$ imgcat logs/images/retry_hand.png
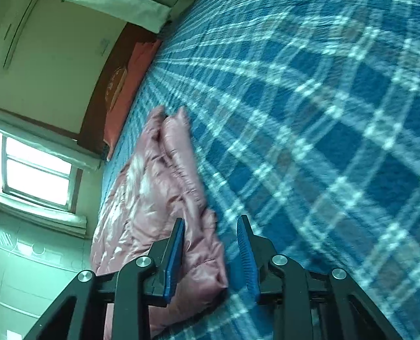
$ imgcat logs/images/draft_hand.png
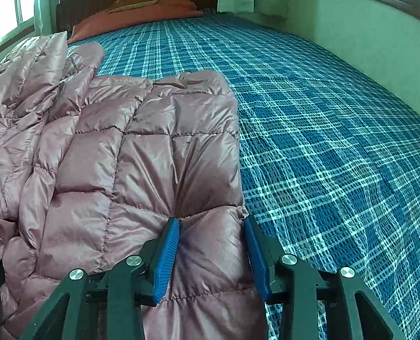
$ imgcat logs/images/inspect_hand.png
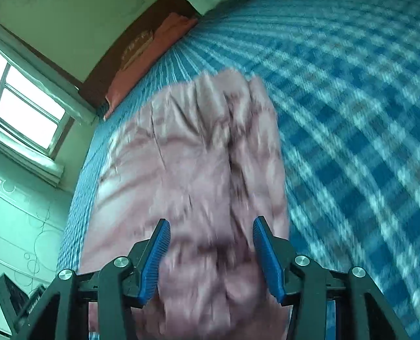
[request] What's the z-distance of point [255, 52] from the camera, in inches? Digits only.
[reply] 13.0
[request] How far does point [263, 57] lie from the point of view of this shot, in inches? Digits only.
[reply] 12.0
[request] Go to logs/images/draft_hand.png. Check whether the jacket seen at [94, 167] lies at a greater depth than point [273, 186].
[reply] no
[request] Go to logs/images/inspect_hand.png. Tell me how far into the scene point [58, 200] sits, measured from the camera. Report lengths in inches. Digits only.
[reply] 92.5
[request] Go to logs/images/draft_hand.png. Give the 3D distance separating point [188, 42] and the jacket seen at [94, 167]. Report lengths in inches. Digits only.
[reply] 19.7
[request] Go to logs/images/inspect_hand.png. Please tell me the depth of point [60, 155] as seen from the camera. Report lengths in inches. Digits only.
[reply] 86.0
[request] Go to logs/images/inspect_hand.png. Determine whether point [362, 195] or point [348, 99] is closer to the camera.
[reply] point [362, 195]
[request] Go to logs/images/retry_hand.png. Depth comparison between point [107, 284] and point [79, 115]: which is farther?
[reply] point [79, 115]
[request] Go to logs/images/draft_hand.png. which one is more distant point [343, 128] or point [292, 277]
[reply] point [343, 128]
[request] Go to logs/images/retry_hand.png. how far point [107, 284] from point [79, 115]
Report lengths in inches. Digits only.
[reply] 91.2
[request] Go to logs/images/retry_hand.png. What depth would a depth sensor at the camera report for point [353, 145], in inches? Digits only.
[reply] 3.2
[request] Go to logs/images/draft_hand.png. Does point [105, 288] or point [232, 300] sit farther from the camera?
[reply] point [232, 300]
